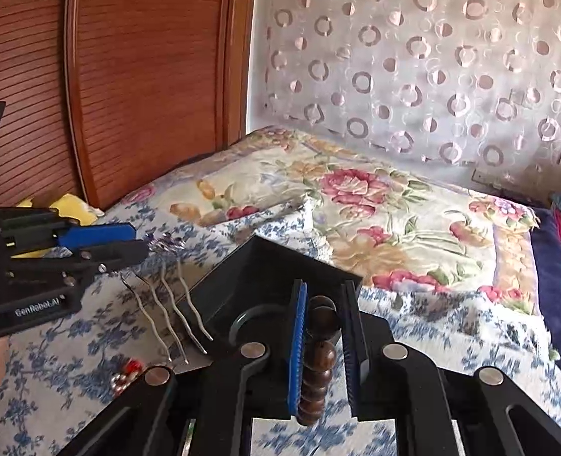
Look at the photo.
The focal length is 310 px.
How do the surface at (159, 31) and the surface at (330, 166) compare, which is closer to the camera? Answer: The surface at (159, 31).
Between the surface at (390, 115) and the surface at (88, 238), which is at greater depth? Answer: The surface at (390, 115), it's more distant.
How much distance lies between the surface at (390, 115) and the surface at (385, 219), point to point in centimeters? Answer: It's about 117.4cm.
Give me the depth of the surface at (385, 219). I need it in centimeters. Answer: Close to 97.4cm.
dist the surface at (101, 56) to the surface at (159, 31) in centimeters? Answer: The distance is about 25.0cm.
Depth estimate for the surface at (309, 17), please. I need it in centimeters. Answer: Depth: 175.4cm.
